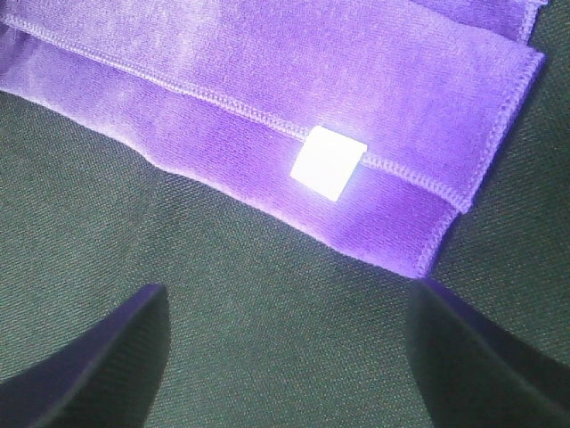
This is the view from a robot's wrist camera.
Which is farther away in this picture, the spot at <373, 20> or the spot at <142, 233>? Use a full sentence.
Answer: Between the spot at <373, 20> and the spot at <142, 233>, the greater distance from the camera belongs to the spot at <142, 233>.
Which one is farther, camera-wise: the spot at <119, 296> or the towel @ <223, 116>? Use a full sentence.
Answer: As for the spot at <119, 296> and the towel @ <223, 116>, the farther away is the spot at <119, 296>.
The spot at <395, 17> is how far from the camera? (in centimetres) Use a full sentence.
Answer: The range from the camera to the spot at <395, 17> is 20.1cm.
